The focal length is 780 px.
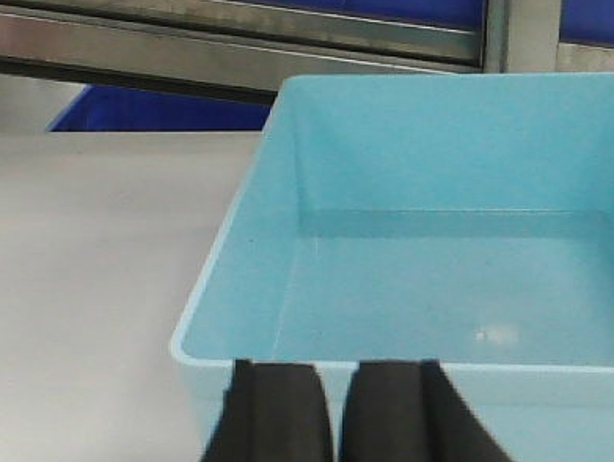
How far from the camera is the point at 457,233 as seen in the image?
511mm

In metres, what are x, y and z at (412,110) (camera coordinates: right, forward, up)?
(0.069, 0.502, 0.079)

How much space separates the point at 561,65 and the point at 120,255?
1.458 ft

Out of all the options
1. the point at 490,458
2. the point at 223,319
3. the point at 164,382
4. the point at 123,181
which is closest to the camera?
the point at 490,458

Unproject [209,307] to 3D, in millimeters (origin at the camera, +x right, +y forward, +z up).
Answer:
(-35, 286, -28)

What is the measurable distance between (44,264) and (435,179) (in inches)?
10.28

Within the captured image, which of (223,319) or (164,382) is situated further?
(164,382)

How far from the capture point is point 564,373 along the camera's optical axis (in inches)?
9.46

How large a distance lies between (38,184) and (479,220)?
332 mm

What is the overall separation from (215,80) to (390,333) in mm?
379

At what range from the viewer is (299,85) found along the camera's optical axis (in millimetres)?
499

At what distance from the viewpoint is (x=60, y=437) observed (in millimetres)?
372

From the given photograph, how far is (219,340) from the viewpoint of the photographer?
11.86 inches

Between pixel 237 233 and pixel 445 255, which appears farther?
pixel 445 255

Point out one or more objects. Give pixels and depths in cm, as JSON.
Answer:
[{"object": "turquoise bin", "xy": [473, 278], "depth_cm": 46.8}]

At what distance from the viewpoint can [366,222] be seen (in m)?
0.530

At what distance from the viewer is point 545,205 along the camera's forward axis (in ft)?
1.732

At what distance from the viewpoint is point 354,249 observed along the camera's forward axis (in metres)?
0.503
